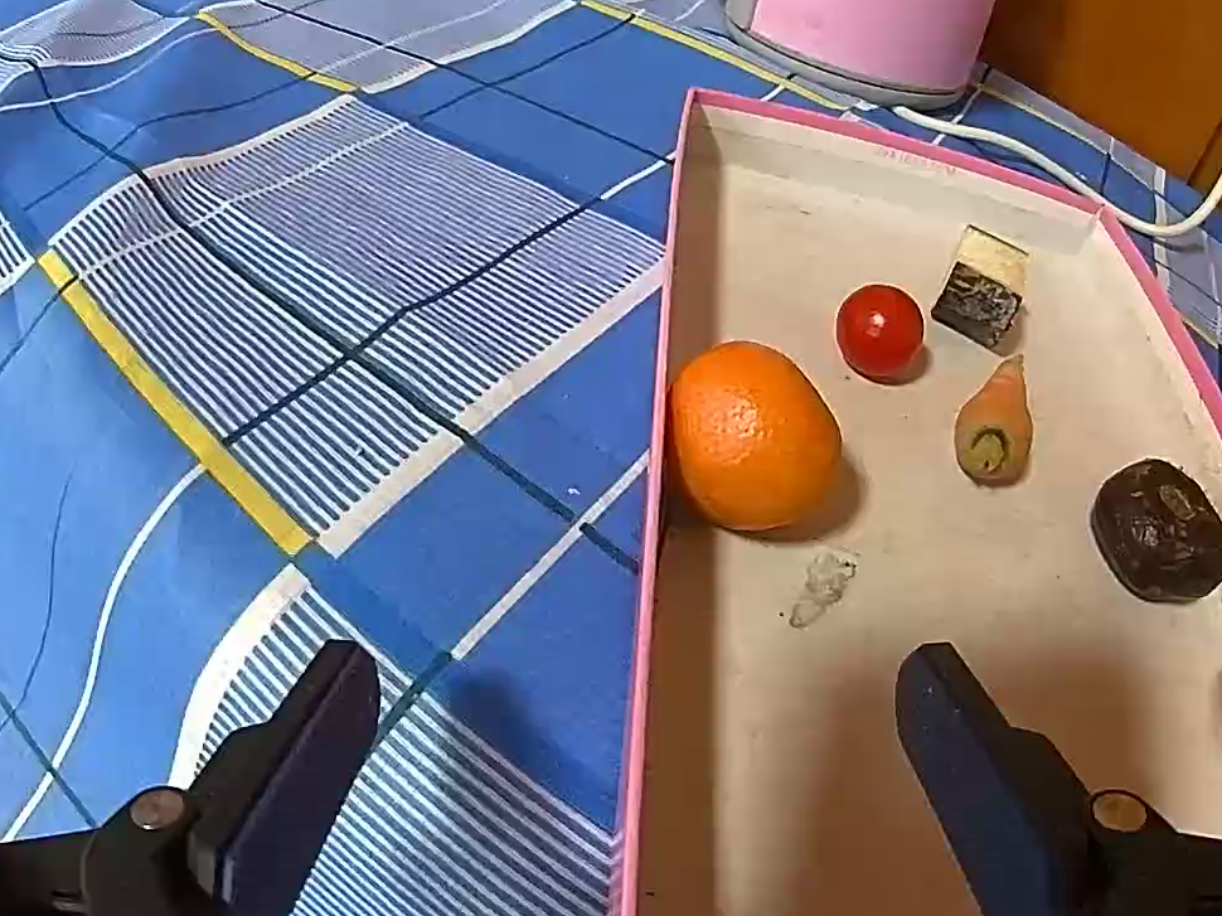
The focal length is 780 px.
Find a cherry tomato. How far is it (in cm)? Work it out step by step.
Location: (876, 323)
Endpoints: (838, 312), (917, 349)
Size in the image = √((917 − 838)² + (349 − 312)²) = 87 px
Physical size ≈ 2.5 cm
Distance from the camera = focal length × physical size / size in the image = 780 × 2.5 / 87 = 22.4 cm
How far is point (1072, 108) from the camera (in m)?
0.451
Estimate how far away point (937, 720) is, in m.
0.096
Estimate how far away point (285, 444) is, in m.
0.172
